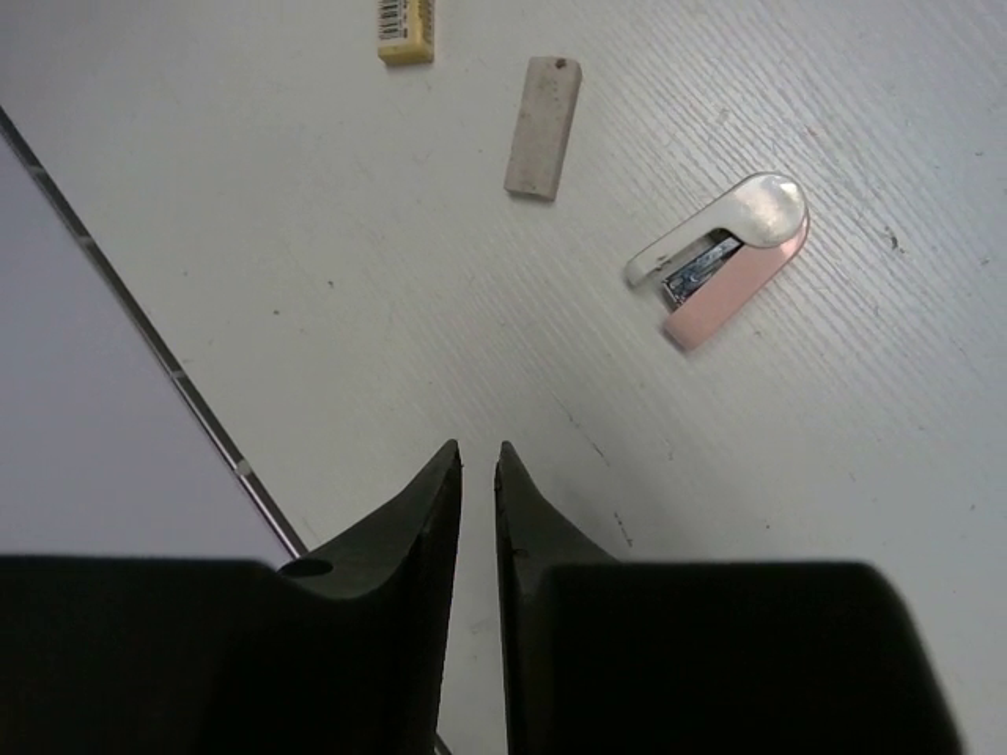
From where this photo was taken, how far away is the barcoded yellow eraser at (417, 32)?
I'd estimate 26.0 cm.
What is the longest measurement of the barcoded beige eraser at (551, 79)?
Approximately 5.5 cm.
Calculate the distance from the barcoded yellow eraser at (417, 32) to the barcoded beige eraser at (551, 79).
Looks like 6.3 cm.
open gripper how much for the barcoded beige eraser at (551, 79)?
Probably around 2.2 cm.
Report the depth value at the barcoded beige eraser at (551, 79).
Roughly 24.7 cm.
